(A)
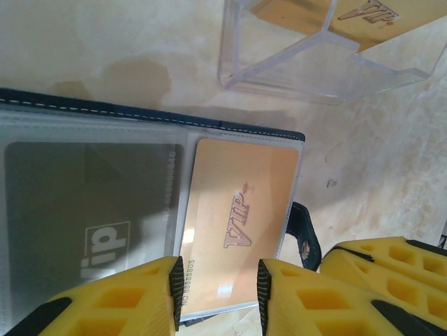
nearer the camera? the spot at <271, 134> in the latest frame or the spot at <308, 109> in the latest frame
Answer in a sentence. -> Of the spot at <271, 134> in the latest frame and the spot at <308, 109> in the latest frame, nearest the camera position is the spot at <271, 134> in the latest frame.
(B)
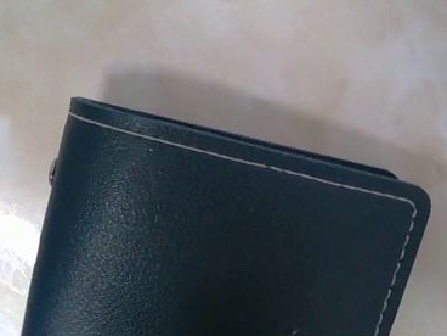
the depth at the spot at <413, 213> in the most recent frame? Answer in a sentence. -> The distance from the camera to the spot at <413, 213> in the most recent frame is 9.3 centimetres.
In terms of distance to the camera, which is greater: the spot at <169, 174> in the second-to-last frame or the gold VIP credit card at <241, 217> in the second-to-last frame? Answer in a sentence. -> Depth comparison of the spot at <169, 174> in the second-to-last frame and the gold VIP credit card at <241, 217> in the second-to-last frame: the farther is the gold VIP credit card at <241, 217> in the second-to-last frame.
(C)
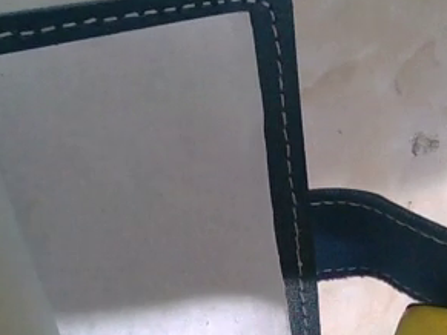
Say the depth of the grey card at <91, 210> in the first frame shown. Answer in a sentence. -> The grey card at <91, 210> in the first frame shown sits 8.7 centimetres from the camera.
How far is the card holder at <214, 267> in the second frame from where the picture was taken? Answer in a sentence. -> The depth of the card holder at <214, 267> in the second frame is 9.1 centimetres.
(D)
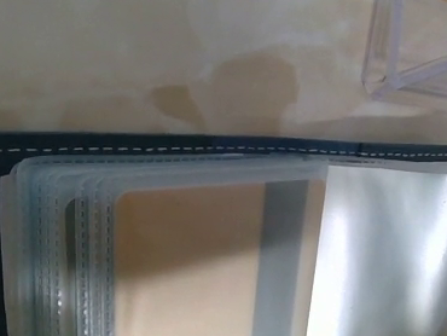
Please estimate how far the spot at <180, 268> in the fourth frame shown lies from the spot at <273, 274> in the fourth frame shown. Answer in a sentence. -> A straight line from the spot at <180, 268> in the fourth frame shown to the spot at <273, 274> in the fourth frame shown would be 2.7 centimetres long.
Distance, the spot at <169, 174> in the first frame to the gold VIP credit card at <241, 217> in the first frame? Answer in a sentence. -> The straight-line distance between the spot at <169, 174> in the first frame and the gold VIP credit card at <241, 217> in the first frame is 4.5 centimetres.
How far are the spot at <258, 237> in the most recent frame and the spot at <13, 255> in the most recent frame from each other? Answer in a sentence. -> Between the spot at <258, 237> in the most recent frame and the spot at <13, 255> in the most recent frame, the distance is 5.2 centimetres.
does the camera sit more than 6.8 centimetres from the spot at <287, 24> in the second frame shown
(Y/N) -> Y
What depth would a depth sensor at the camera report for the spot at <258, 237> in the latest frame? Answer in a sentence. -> Measured from the camera, the spot at <258, 237> in the latest frame is 11.0 centimetres away.
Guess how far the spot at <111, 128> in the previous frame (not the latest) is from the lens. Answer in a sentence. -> The z-distance from the camera to the spot at <111, 128> in the previous frame (not the latest) is 9.1 centimetres.
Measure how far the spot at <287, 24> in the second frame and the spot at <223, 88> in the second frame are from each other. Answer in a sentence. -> The spot at <287, 24> in the second frame and the spot at <223, 88> in the second frame sit about 2.0 centimetres from each other.
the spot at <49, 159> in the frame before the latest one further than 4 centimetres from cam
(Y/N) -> Y
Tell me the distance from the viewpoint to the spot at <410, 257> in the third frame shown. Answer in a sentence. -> The estimated depth of the spot at <410, 257> in the third frame shown from the camera is 11.2 centimetres.
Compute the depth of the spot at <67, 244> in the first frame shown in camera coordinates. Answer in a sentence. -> In camera coordinates, the spot at <67, 244> in the first frame shown has a depth of 8.6 centimetres.
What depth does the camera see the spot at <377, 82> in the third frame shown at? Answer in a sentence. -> Seen from the camera, the spot at <377, 82> in the third frame shown lies at a depth of 16.9 centimetres.
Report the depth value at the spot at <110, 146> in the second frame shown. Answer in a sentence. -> The camera sees the spot at <110, 146> in the second frame shown at a depth of 8.9 centimetres.
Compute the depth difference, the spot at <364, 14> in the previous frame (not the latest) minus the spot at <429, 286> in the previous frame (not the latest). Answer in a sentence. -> Along the optical axis, the spot at <364, 14> in the previous frame (not the latest) lies beyond the spot at <429, 286> in the previous frame (not the latest) by 5.0 centimetres.
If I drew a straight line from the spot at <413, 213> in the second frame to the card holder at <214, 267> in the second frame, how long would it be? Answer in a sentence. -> From the spot at <413, 213> in the second frame to the card holder at <214, 267> in the second frame it is 4.1 centimetres.
